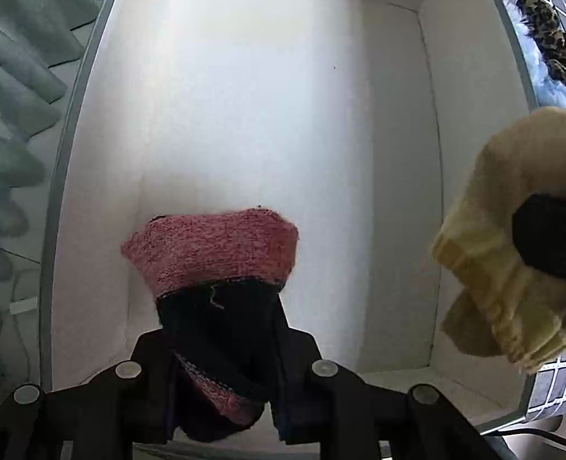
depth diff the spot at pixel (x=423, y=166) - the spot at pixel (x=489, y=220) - 5.4 inches
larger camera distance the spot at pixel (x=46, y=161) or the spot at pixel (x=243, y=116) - the spot at pixel (x=46, y=161)
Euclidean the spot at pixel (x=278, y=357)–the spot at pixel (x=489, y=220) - 2.6 inches
